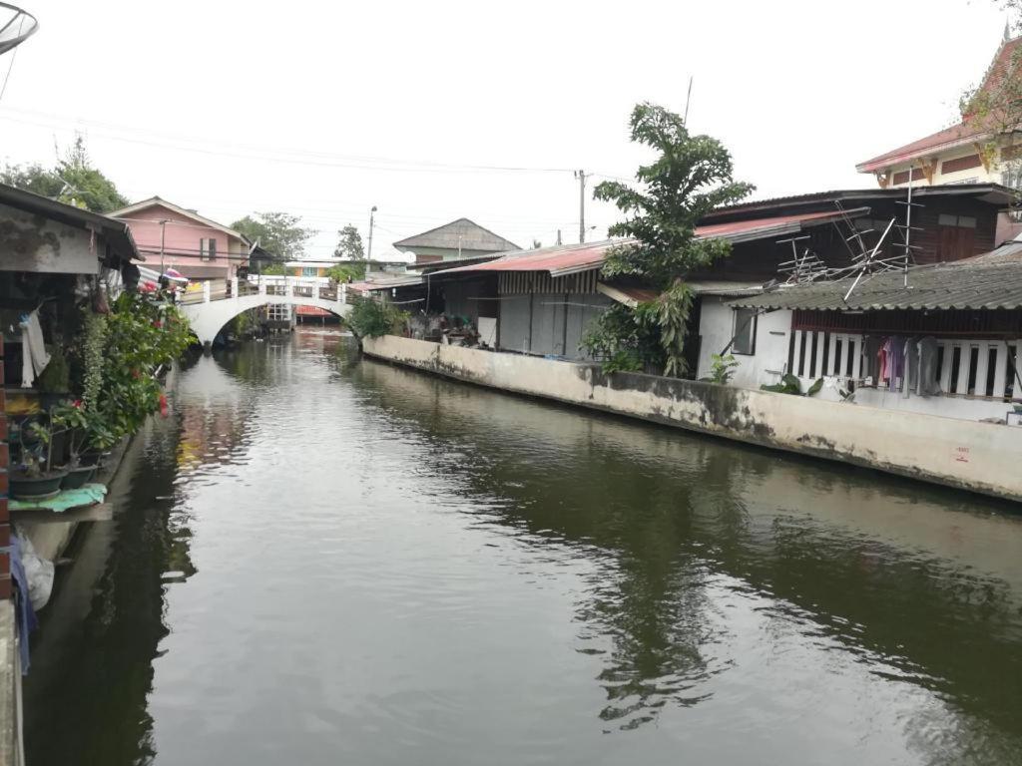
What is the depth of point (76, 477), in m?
7.26
